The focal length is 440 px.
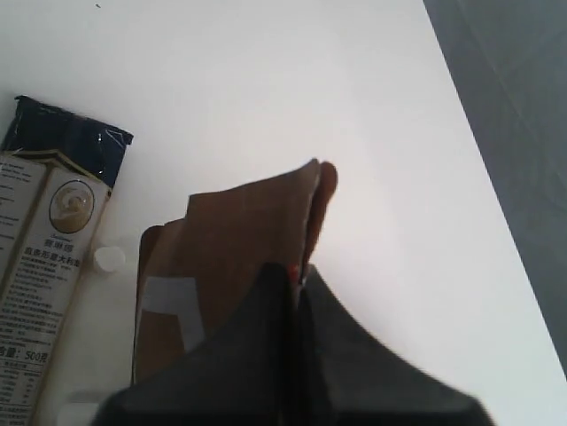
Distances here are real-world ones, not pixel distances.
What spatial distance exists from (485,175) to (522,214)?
1.239 feet

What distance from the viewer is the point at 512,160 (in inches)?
33.89

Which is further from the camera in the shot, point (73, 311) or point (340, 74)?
point (340, 74)

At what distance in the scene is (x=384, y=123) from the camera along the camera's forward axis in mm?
527

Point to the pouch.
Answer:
(230, 240)

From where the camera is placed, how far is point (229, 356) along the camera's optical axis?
7.0cm

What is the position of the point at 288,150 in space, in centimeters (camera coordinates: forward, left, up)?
(46.4, -0.6, 4.7)

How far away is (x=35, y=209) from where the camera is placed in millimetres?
336

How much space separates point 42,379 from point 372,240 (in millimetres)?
317

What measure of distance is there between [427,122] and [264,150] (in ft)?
0.758

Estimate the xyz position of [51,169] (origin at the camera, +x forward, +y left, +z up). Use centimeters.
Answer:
(35.0, 18.4, 2.0)

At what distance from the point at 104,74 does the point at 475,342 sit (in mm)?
465

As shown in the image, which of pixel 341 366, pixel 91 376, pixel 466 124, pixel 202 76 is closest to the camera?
pixel 341 366

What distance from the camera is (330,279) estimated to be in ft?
1.417

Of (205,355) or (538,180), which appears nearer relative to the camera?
(205,355)

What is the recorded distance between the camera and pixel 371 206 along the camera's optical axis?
0.480 meters

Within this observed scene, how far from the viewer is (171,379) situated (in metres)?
0.062

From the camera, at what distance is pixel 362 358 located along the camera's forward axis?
0.229ft
